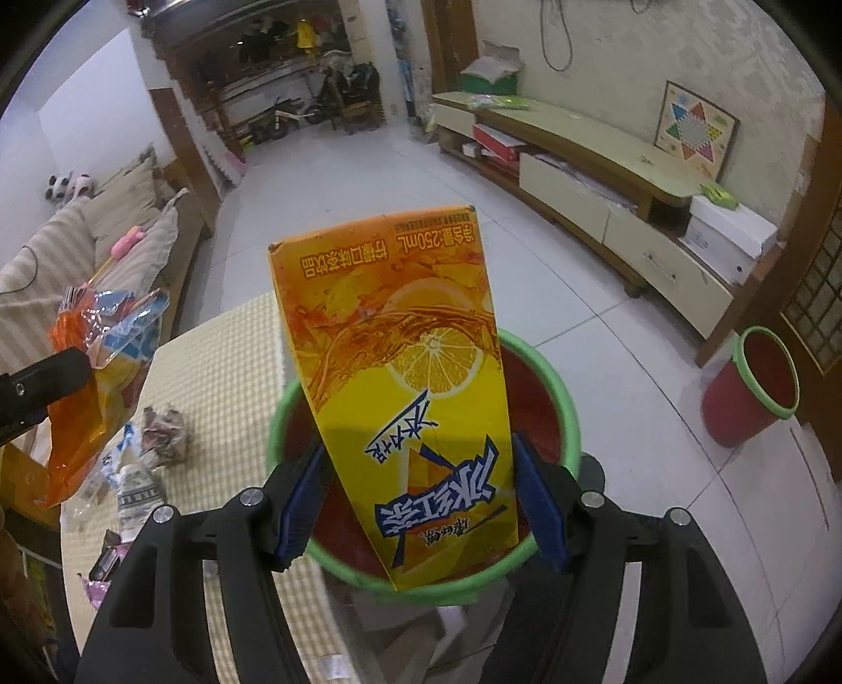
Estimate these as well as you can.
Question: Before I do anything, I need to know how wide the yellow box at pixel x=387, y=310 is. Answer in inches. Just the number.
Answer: 2.2

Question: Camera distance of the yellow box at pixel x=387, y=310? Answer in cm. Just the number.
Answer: 8.3

